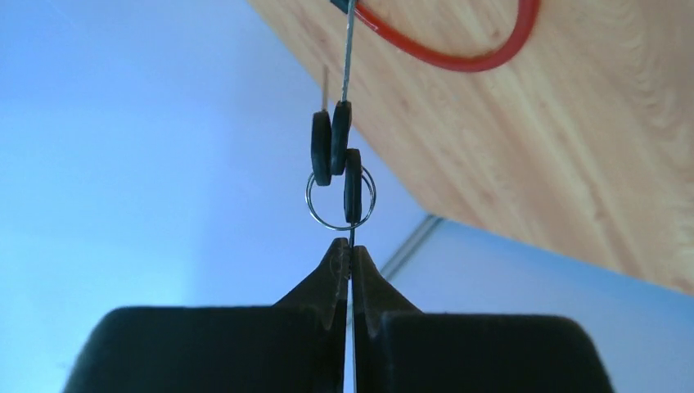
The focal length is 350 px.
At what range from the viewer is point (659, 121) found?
0.808 ft

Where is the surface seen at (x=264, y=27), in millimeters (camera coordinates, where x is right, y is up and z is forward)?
(-160, 312, 635)

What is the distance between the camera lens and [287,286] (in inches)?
28.72

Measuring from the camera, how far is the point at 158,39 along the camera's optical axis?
578mm

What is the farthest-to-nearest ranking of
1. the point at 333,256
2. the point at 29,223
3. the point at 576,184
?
the point at 29,223 > the point at 576,184 > the point at 333,256

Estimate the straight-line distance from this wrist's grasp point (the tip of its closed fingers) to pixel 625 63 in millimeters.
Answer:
227

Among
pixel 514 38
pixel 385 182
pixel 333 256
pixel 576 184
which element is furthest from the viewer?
pixel 385 182

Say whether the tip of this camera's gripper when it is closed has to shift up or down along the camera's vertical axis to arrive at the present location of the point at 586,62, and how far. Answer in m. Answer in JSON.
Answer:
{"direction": "up", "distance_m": 0.117}

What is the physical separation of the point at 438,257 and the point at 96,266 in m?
0.628

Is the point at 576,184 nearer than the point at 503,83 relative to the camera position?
No

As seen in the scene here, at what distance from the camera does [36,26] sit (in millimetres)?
518

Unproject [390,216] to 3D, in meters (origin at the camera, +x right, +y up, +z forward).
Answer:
(0.084, -0.037, 0.795)

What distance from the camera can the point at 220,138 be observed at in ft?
2.094

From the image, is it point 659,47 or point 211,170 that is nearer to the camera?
point 659,47

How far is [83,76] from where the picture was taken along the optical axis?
1.796 feet

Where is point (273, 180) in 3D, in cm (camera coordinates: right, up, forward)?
(-15.4, 3.8, 68.6)

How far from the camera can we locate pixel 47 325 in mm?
583

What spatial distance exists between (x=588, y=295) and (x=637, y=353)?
3.46 inches

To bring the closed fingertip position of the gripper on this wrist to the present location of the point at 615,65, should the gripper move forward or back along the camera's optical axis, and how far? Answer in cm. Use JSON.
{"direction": "forward", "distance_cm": 8.9}

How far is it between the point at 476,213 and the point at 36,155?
0.716 meters

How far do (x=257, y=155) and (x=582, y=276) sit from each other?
1.851 ft

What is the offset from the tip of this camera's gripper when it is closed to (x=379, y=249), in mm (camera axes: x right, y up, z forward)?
(59, -92, 648)

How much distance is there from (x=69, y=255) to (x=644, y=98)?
0.770 meters

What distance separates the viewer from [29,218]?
21.74 inches

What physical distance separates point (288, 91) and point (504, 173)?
424 millimetres

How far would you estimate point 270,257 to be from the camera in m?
0.707

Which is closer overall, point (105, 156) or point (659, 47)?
point (659, 47)
